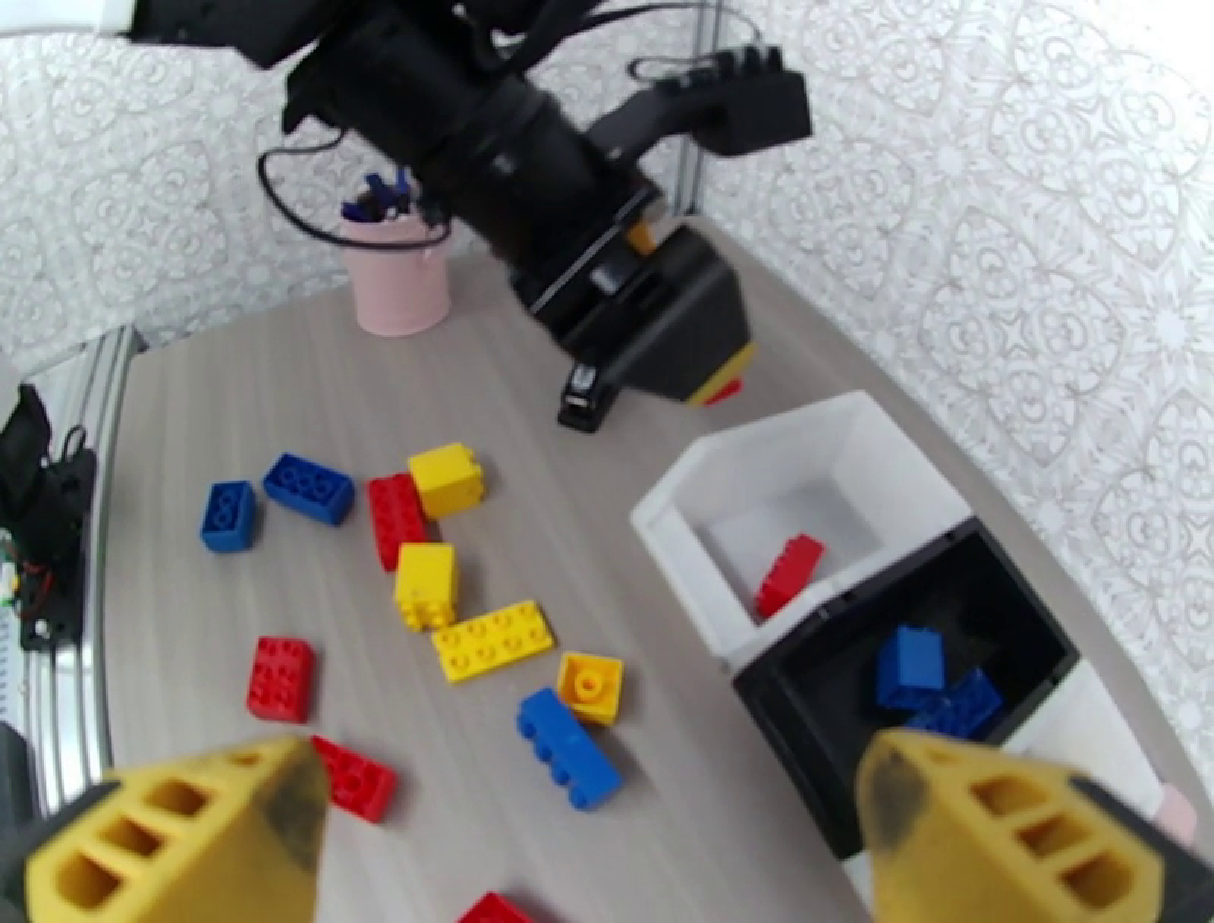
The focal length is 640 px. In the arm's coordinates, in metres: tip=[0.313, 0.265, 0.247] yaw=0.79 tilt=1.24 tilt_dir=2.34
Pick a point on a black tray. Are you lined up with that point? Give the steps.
Black tray: at (797, 708)
Where the gripper would land if lowered vertically: (581, 897)
Gap right in the picture ≈ 0.108 m
Gap up in the picture ≈ 0.090 m
Picture right, in the arm's axes = (cos(yaw), sin(yaw)) = (cos(0.79), sin(0.79)) = (0.704, 0.710)
Picture up, in the arm's axes = (-sin(yaw), cos(yaw)) = (-0.710, 0.704)
Move = gap right × picture right + gap up × picture up = 0.108 × (0.704, 0.710) + 0.090 × (-0.710, 0.704) = (0.012, 0.140) m
Target = tip + move = (0.313, 0.265) + (0.012, 0.140) = (0.325, 0.405) m
Distance to move = √(0.012² + 0.140²) = 0.141 m
Lined up (within 0.02 m)? 0.141 ≥ 0.02, so no
